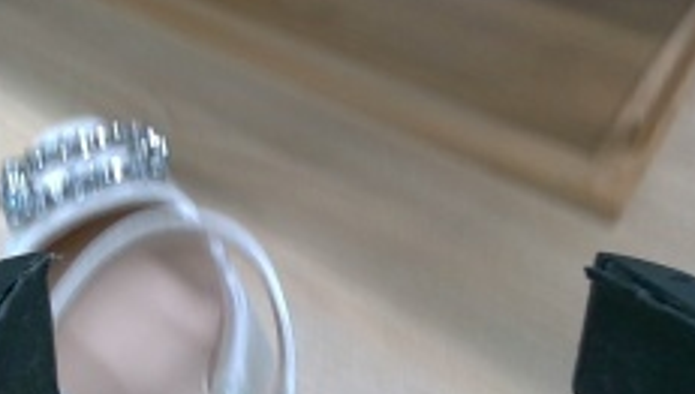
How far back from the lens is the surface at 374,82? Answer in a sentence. The surface at 374,82 sits about 0.311m away.
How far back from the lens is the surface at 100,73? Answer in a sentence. The surface at 100,73 sits about 0.310m away.
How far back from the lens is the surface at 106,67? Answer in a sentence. The surface at 106,67 sits about 0.314m away.
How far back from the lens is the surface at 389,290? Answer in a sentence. The surface at 389,290 sits about 0.233m away.
